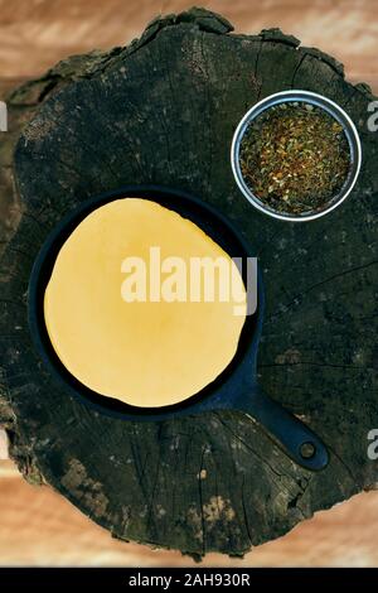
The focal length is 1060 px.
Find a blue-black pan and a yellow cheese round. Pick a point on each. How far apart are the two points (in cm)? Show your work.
Blue-black pan: pixel (227, 382), depth ≈ 69.7 cm
Yellow cheese round: pixel (137, 327), depth ≈ 69.5 cm
Gap in the image plane ≈ 6.9 cm
Depth gap = 69.7 - 69.5 = 0.2 cm
Total distance = sqrt(gap in the image plane^2 + depth gap^2) = sqrt(6.9^2 + 0.2^2) = 6.9 cm
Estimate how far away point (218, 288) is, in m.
0.697
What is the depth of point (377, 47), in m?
0.978
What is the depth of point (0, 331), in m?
0.736
